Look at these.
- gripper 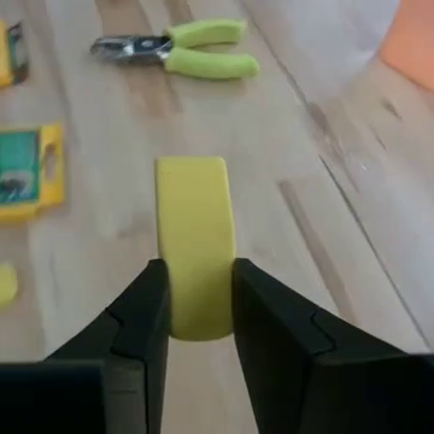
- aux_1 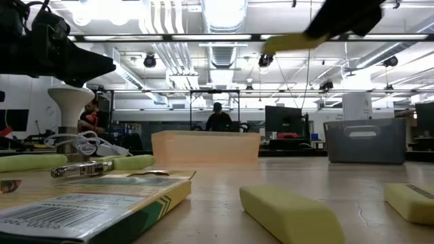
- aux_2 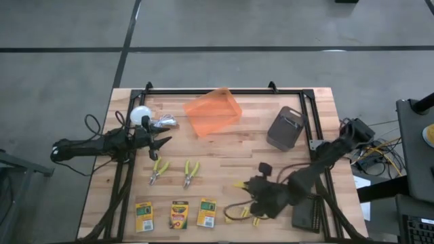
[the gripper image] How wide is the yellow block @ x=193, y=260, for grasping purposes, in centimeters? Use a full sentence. A gripper closing on the yellow block @ x=193, y=260 needs an opening of about 2.2cm.
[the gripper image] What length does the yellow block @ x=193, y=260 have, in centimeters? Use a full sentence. Based on the photo, the length of the yellow block @ x=193, y=260 is estimated at 5.4cm.
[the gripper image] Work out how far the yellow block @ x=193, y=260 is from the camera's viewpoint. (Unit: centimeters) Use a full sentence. The camera sees the yellow block @ x=193, y=260 at a depth of 10.9cm.
